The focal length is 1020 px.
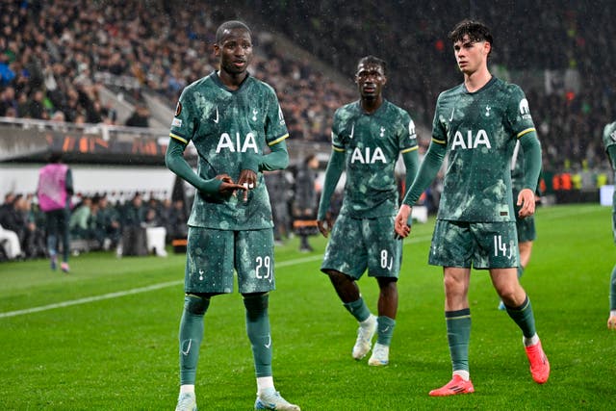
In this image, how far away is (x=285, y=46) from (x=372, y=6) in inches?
188

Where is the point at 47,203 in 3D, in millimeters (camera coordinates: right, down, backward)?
(-4434, -33, -17328)

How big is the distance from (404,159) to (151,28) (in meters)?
27.4

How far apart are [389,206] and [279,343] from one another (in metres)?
1.81

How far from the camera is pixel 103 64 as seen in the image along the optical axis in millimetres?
28625

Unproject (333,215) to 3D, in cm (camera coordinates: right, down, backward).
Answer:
(76, 29, -3039)

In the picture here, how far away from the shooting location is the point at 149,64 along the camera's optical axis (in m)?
31.5

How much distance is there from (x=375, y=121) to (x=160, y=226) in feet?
51.4

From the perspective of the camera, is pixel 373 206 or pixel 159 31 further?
pixel 159 31

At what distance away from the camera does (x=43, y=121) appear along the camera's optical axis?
69.8 ft

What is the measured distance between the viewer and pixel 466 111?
6.30 metres

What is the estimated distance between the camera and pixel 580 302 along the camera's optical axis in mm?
11031

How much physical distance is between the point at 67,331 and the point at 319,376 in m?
3.80

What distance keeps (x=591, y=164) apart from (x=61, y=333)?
123ft

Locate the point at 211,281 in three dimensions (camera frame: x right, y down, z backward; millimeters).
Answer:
(-541, 425, -5688)

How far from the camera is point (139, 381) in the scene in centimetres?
704

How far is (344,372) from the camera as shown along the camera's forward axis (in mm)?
7238

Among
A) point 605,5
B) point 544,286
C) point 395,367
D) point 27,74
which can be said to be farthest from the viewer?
point 605,5

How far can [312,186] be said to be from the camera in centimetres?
2117

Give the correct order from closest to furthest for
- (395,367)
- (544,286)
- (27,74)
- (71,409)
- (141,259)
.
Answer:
(71,409) < (395,367) < (544,286) < (141,259) < (27,74)

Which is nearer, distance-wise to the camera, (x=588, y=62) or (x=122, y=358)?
(x=122, y=358)

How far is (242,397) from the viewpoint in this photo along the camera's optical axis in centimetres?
636

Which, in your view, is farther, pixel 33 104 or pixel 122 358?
pixel 33 104
